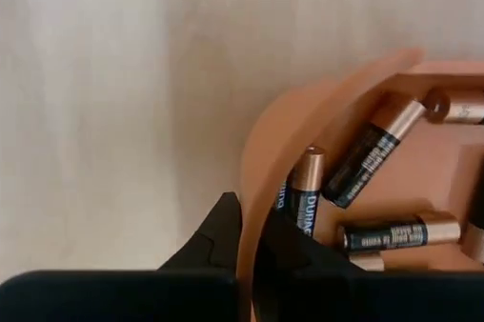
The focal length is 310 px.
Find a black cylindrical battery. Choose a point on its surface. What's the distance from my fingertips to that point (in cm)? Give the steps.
Where the fingertips would meet: pixel (245, 207), depth: about 11.0 cm
Black cylindrical battery: pixel (391, 123), depth: about 11.5 cm
Ahead = object depth - fingertip depth = 11.5 - 11.0 = 0.5 cm
Right of the fingertips: about 5.5 cm
Down from the fingertips: about -3.0 cm
Total distance = sqrt(ahead^2 + right^2 + down^2) = sqrt(0.5^2 + 5.5^2 + (-3.0)^2) = 6.3 cm
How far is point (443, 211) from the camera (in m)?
0.14
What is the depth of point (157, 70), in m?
0.11
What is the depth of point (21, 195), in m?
0.13
